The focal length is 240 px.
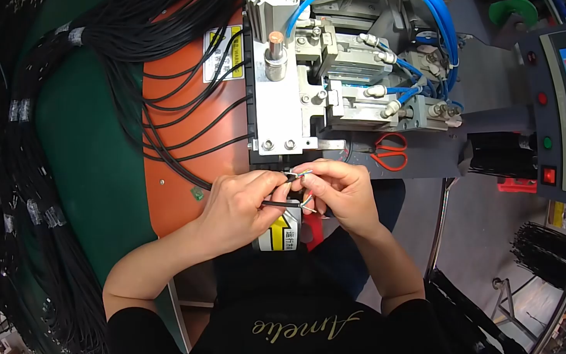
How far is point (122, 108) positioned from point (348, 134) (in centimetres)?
38.2

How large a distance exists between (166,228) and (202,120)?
158 millimetres

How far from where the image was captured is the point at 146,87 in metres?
0.279

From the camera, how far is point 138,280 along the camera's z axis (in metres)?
0.235

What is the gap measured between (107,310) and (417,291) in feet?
1.566

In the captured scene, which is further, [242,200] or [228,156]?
[228,156]

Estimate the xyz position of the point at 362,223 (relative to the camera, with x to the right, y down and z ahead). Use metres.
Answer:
(0.093, 0.052, 0.260)

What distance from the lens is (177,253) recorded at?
0.242 meters

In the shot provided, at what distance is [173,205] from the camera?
29.8cm

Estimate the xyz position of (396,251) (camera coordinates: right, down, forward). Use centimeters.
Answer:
(16.3, 10.1, 29.7)

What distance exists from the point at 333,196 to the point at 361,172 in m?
0.043

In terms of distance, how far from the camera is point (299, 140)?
219 millimetres

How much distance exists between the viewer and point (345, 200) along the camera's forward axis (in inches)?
10.13

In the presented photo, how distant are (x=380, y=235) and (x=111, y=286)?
0.361m

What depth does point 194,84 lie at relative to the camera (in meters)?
0.280

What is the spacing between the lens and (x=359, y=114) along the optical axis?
0.260 meters

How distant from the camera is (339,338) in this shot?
0.728ft

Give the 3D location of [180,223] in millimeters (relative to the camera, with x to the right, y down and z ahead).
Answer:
(-139, 63, 301)

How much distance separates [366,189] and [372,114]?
88mm
